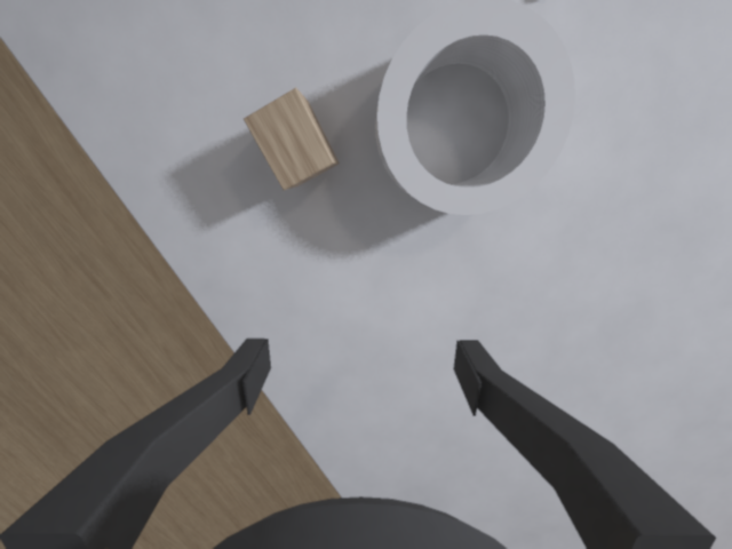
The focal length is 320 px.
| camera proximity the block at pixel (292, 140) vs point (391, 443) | The block at pixel (292, 140) |
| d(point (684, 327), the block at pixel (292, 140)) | 34.6 centimeters |
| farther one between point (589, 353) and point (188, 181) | Point (589, 353) |
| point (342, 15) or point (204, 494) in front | Point (342, 15) |
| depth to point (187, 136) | 22.4 centimeters |
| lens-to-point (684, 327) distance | 27.0 centimeters |
